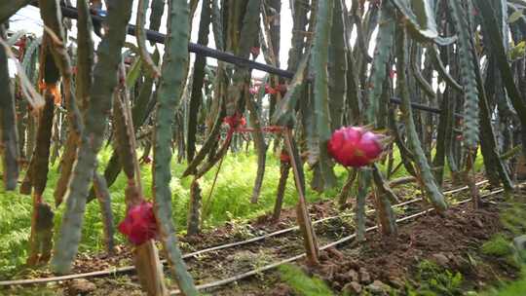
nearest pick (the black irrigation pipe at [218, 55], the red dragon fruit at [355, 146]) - the red dragon fruit
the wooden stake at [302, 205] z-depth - 6.0 feet
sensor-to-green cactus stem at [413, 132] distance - 6.8 feet
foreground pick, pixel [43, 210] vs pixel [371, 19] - pixel [43, 210]
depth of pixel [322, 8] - 5.5 feet
